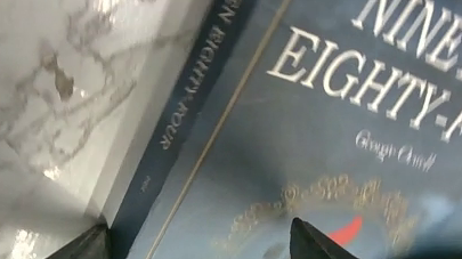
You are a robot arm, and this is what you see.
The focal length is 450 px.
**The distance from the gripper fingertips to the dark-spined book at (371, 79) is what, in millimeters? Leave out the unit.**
71

